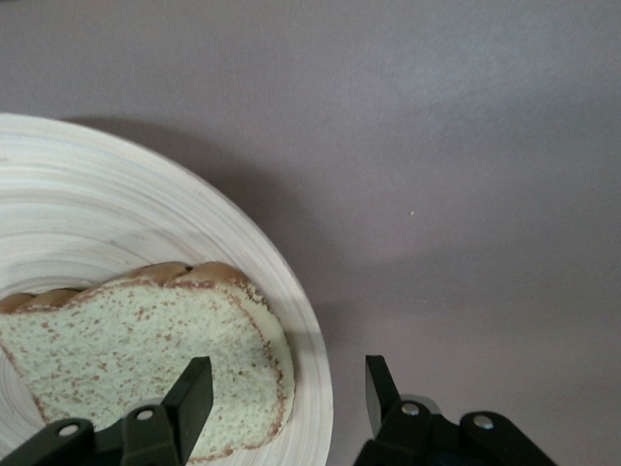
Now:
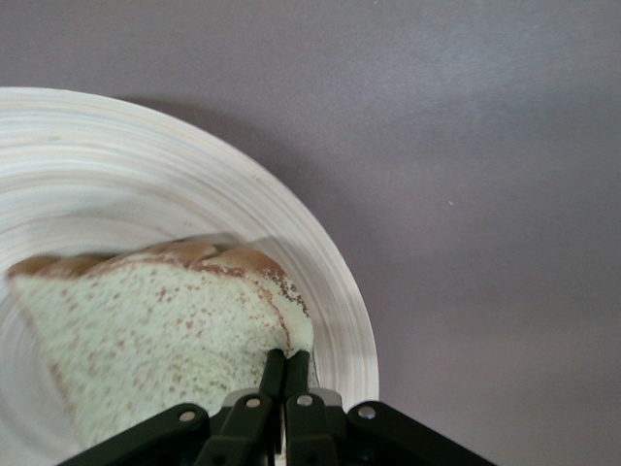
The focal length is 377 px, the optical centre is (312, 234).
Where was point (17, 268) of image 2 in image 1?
out of view
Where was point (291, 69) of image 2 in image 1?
[248, 85]
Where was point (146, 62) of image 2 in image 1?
[105, 80]
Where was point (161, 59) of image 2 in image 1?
[120, 77]
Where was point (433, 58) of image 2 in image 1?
[388, 72]
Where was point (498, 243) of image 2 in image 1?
[462, 252]
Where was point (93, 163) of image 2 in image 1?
[48, 181]
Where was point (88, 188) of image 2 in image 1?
[45, 205]
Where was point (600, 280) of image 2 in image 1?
[566, 287]
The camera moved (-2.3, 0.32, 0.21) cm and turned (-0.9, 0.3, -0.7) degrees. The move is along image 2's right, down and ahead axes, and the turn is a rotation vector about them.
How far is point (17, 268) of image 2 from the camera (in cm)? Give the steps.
Same point in image 1: out of view, so can't triangulate
Depth ≈ 17.8 cm
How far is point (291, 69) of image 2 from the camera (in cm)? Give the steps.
Same point in image 1: (248, 85)
Lens distortion: small
With the camera's turn undone = (248, 85) rotated by (0.9, -0.3, 0.7) degrees = (247, 77)
Parallax in x = 247 - 291 = -44 px
Pixels from centre = 247 - 312 = -65 px
Depth = (focal length * move right - pixels from centre * move ahead) / parallax = (377 * (-2.3) - (-65) * 0.21) / (-44) = (-867.1 - (-13.65)) / (-44) = -853.45 / (-44) = 19.4 cm
